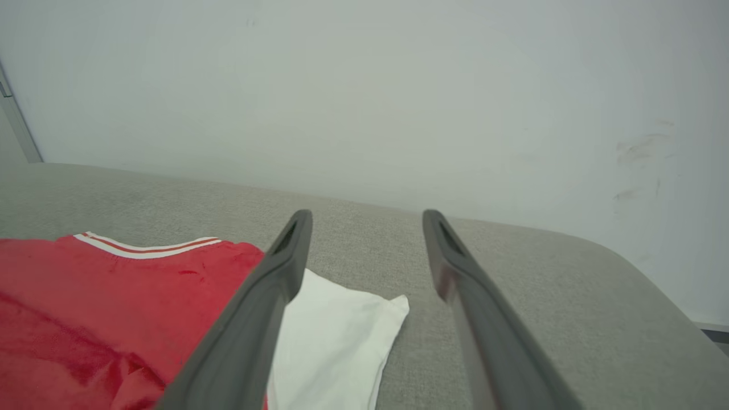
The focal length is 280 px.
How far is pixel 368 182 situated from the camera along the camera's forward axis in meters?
0.59

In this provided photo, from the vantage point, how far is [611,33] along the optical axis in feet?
1.37

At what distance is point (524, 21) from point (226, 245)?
538 mm

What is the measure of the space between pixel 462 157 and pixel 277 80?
386mm

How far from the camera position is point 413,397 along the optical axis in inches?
7.36

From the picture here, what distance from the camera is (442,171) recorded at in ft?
1.82

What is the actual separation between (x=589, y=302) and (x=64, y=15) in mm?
1017

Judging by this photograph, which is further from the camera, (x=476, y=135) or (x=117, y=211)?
(x=476, y=135)

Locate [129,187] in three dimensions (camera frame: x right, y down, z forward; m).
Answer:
(-0.354, -0.023, 0.412)

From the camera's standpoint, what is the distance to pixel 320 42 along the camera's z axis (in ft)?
1.60

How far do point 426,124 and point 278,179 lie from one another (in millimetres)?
334

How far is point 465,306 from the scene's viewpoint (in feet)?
0.23

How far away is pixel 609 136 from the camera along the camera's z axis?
1.577ft

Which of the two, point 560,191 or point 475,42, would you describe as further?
point 560,191

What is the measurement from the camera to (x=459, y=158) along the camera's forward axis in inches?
21.22

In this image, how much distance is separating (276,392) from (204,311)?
0.277 feet

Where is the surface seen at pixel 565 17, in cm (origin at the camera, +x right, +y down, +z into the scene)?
(32.0, -29.2, 42.0)

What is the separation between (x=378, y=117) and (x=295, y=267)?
0.48 meters

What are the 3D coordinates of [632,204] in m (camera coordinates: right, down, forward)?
(0.530, 0.003, 0.525)

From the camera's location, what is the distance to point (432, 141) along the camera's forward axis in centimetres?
53.3

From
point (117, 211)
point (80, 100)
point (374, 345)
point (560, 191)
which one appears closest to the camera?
point (374, 345)

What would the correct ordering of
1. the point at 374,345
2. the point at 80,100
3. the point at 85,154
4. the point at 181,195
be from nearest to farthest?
1. the point at 374,345
2. the point at 181,195
3. the point at 80,100
4. the point at 85,154

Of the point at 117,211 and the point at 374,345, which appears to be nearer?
the point at 374,345
